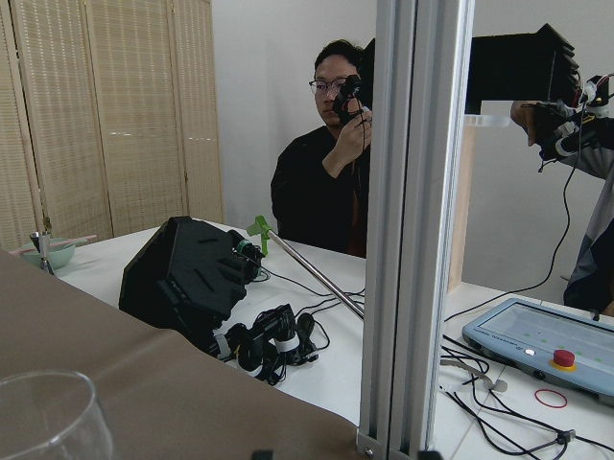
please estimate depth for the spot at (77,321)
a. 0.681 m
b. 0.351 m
a.
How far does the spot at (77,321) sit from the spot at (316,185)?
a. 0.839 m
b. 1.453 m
a.
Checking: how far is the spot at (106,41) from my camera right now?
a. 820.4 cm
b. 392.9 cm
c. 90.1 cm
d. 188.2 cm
d.
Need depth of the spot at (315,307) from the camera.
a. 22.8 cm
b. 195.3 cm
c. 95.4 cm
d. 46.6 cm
c.
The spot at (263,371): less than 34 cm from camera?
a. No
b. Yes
a.
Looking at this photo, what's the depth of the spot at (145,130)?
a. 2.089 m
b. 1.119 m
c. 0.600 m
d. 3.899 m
a.
